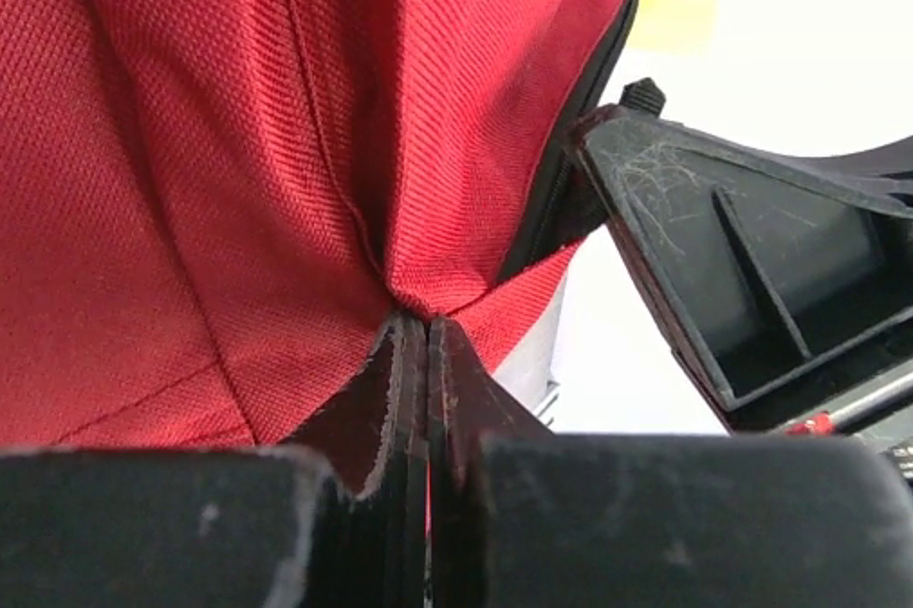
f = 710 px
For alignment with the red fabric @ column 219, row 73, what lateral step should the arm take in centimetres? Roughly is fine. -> Left: 3cm
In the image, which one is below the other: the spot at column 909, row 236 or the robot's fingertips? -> The robot's fingertips
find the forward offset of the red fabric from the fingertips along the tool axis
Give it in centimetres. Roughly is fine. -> Approx. 1cm
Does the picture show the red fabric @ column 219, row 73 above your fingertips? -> Yes
